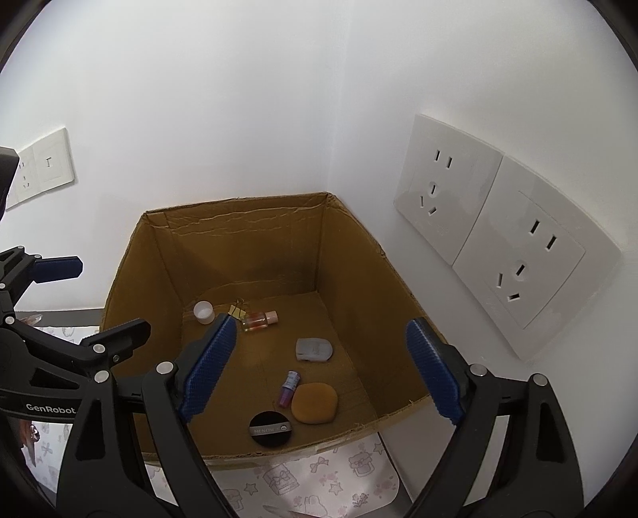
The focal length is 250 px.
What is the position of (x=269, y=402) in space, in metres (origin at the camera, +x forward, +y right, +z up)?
(0.298, -0.072, -0.214)

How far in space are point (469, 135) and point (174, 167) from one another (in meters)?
0.33

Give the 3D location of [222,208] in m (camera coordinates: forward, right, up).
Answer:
(0.315, -0.133, 0.059)

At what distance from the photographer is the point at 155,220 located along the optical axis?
281 mm

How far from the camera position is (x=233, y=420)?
26.9 centimetres

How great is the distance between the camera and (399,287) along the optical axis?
8.70 inches

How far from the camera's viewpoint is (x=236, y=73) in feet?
0.75

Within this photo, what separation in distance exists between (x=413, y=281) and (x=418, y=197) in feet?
0.24

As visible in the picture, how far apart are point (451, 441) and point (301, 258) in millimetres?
376

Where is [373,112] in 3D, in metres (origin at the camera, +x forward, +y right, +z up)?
(0.223, 0.055, 0.145)

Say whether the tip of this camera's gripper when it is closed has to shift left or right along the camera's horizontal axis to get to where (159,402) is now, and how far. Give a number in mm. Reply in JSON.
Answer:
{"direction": "left", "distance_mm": 49}

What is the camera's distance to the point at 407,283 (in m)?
0.22

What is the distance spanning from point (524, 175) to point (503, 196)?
0.063 feet

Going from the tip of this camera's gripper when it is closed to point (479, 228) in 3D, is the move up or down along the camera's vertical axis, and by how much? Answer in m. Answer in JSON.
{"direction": "up", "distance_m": 0.051}

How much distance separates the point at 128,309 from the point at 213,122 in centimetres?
24.2

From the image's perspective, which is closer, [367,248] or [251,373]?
[367,248]

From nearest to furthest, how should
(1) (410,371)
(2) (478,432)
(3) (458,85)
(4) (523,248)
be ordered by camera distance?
(2) (478,432) < (4) (523,248) < (3) (458,85) < (1) (410,371)

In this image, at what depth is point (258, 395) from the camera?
304 mm

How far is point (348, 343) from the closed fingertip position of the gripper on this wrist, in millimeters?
256

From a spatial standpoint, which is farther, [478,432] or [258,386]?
[258,386]

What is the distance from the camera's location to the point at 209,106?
0.799ft

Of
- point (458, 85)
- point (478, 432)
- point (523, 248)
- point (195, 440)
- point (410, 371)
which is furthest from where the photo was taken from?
point (195, 440)

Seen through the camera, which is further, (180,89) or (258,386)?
(258,386)

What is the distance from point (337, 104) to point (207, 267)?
1.032ft

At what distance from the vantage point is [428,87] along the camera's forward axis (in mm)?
143

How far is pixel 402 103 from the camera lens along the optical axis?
17.6 centimetres

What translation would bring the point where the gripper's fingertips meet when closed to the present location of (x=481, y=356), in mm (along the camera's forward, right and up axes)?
(4, 111, -36)
